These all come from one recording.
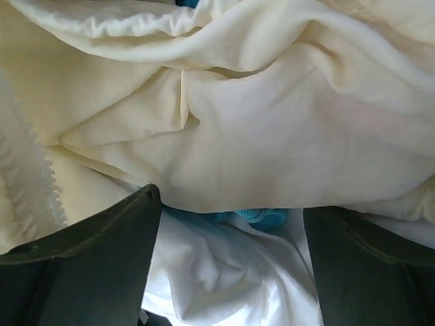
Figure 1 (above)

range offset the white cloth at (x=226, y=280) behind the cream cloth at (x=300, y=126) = 6 cm
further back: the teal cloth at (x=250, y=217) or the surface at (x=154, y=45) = the teal cloth at (x=250, y=217)
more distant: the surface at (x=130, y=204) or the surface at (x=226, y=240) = the surface at (x=226, y=240)
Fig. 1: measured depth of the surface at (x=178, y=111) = 11 cm
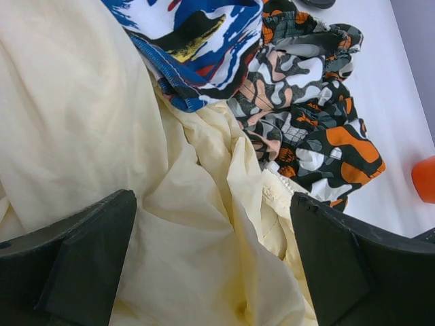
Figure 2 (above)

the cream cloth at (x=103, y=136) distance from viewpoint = 12 cm
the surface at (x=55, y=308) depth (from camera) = 7 cm
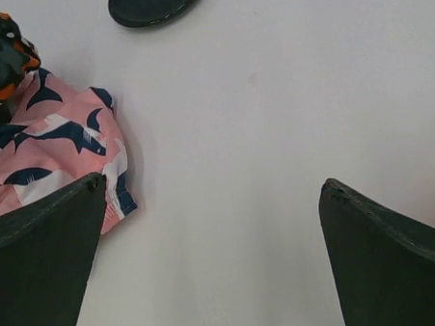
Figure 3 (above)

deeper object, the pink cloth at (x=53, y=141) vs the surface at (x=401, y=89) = the pink cloth at (x=53, y=141)
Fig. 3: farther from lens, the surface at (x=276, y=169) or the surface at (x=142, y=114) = the surface at (x=142, y=114)
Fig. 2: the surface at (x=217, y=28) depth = 21 cm
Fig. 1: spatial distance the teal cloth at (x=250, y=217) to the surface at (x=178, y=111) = 5 cm
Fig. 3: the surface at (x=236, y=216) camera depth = 33 cm
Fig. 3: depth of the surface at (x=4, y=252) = 8 cm
